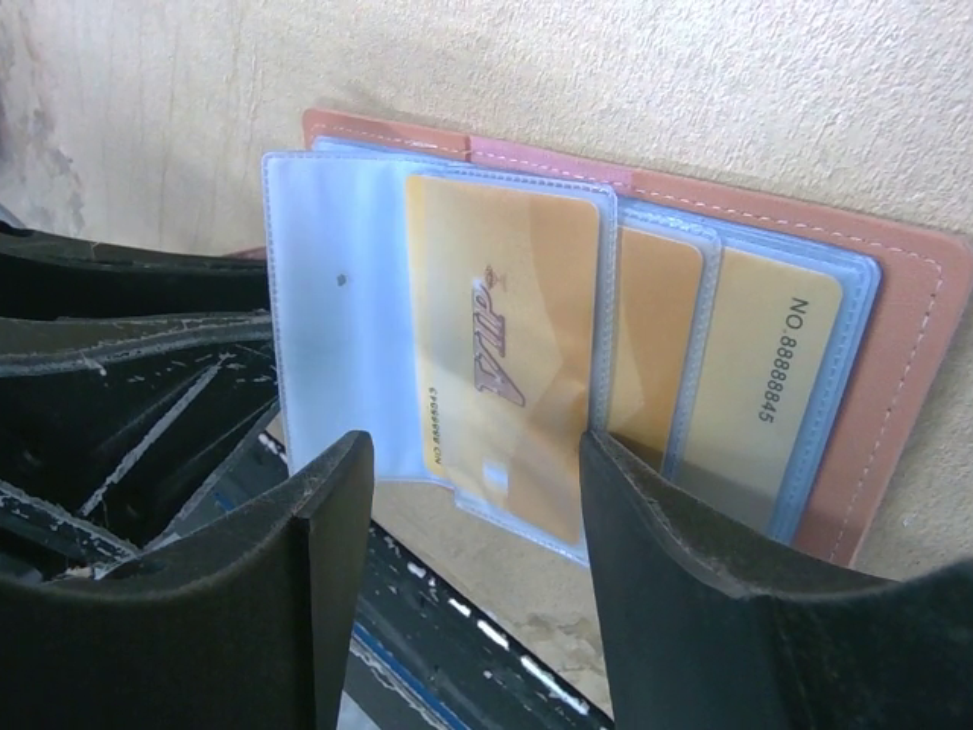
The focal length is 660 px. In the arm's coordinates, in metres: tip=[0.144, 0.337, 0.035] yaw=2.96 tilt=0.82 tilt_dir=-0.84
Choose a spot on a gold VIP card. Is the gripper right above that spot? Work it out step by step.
Gold VIP card: at (502, 350)
Spot straight below the gripper: (519, 417)
Offset right in the picture ≈ -0.004 m
Offset up in the picture ≈ 0.017 m
Picture right, in the arm's axes = (cos(yaw), sin(yaw)) = (cos(2.96), sin(2.96)) = (-0.984, 0.181)
Picture up, in the arm's axes = (-sin(yaw), cos(yaw)) = (-0.181, -0.984)
Move = offset right * picture right + offset up * picture up = -0.004 * (-0.984, 0.181) + 0.017 * (-0.181, -0.984) = (0.001, -0.017) m
New position = tip + move = (0.144, 0.337) + (0.001, -0.017) = (0.145, 0.320) m
Length of the move = sqrt(0.001^2 + (-0.017)^2) = 0.017 m
Lined up (within 0.02 m)? 0.017 < 0.02, so yes
